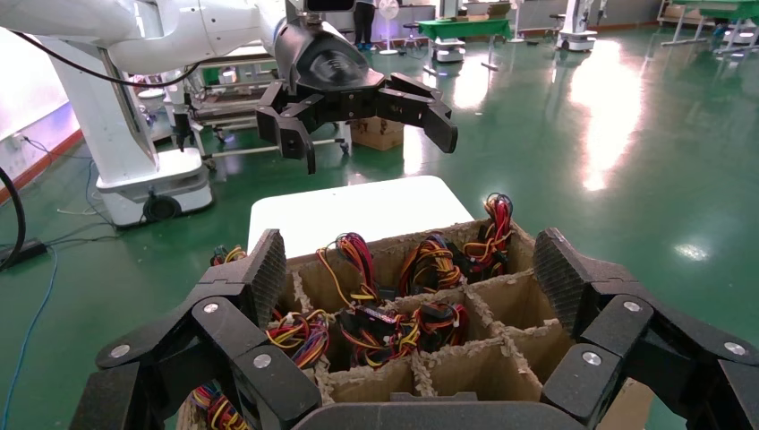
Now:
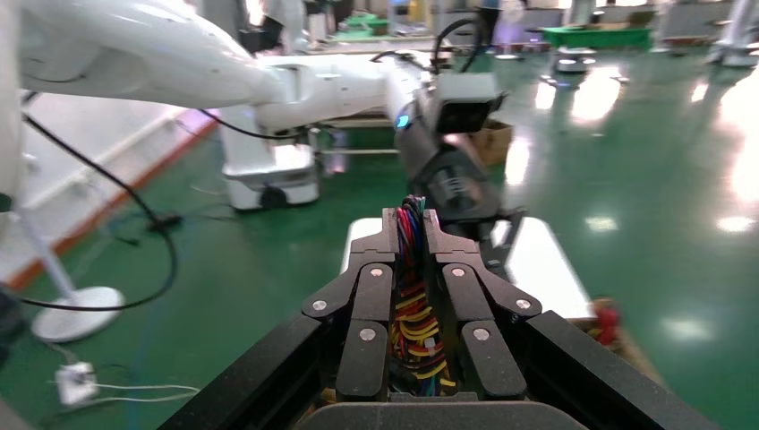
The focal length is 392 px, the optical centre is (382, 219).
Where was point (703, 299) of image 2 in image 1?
[580, 239]
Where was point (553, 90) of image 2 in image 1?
[435, 79]
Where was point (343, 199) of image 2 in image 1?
[242, 200]
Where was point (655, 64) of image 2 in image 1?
[516, 52]
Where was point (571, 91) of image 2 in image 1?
[451, 78]
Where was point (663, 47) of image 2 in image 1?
[521, 38]
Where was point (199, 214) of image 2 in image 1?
[70, 238]
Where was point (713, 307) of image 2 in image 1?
[589, 244]
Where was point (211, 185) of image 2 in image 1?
[82, 206]
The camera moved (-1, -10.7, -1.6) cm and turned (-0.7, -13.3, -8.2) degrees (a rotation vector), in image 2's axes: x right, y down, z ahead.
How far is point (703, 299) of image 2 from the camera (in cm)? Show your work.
In image 1: (580, 239)
Lens distortion: small
Corrected for the turn = (580, 239) rotated by (0.7, 13.3, 8.2) degrees = (706, 277)
Disparity in y = 277 − 299 = -22 px
Pixels from centre = 277 − 219 = 58 px
Depth = (focal length × move down − pixels from centre × move ahead) ÷ disparity = (392 × (-10.7) − 58 × (-1.6)) ÷ (-22) = (-4194.4 − (-92.8)) ÷ (-22) = -4101.6 ÷ (-22) = 186.4 cm
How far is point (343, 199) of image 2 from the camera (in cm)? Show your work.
In image 1: (242, 200)
Lens distortion: small
Corrected for the turn = (242, 200) rotated by (0.7, 13.3, 8.2) degrees = (342, 184)
Disparity in y = 184 − 199 = -15 px
Pixels from centre = 184 − 219 = -35 px
Depth = (focal length × move down − pixels from centre × move ahead) ÷ disparity = (392 × (-10.7) − (-35) × (-1.6)) ÷ (-15) = (-4194.4 − 56) ÷ (-15) = -4250.4 ÷ (-15) = 283.4 cm
